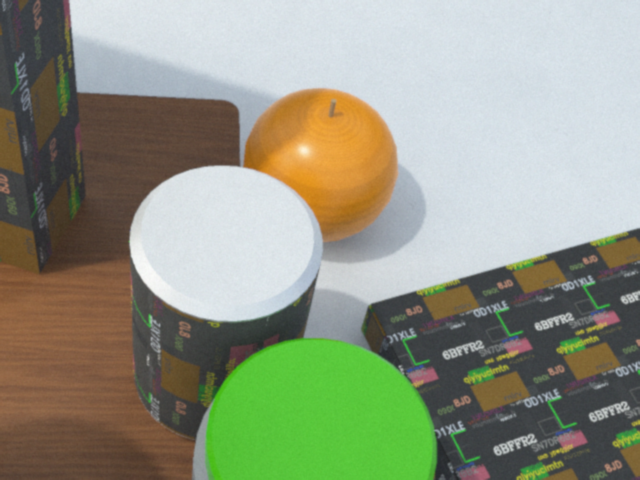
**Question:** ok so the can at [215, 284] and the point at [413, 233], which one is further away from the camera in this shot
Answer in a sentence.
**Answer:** The point at [413, 233], it's more distant.

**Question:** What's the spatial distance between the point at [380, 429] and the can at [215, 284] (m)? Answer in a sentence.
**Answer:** They're about 0.080 meters apart.

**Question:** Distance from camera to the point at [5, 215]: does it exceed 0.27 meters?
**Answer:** yes

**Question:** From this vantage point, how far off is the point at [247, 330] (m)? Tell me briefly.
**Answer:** 0.374 meters from the camera.

